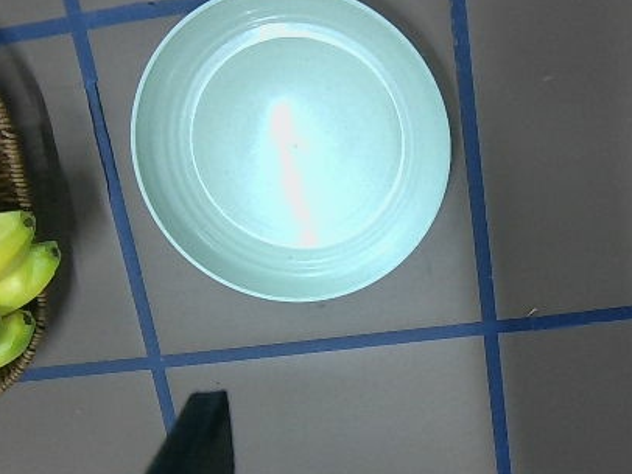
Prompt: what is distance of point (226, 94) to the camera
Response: about 18.3 inches

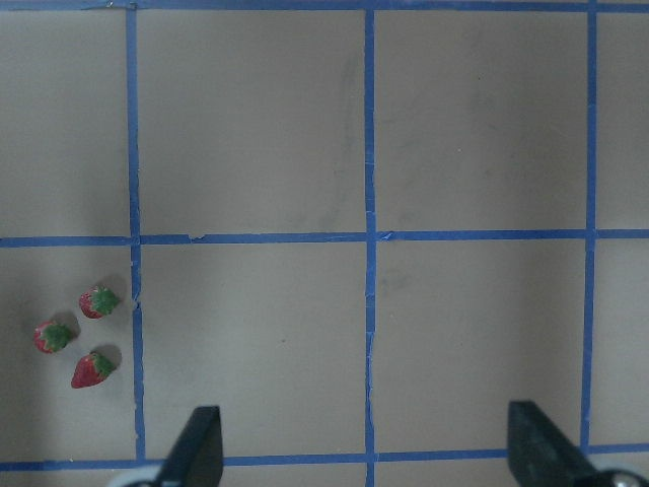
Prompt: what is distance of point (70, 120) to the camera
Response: about 18.7 inches

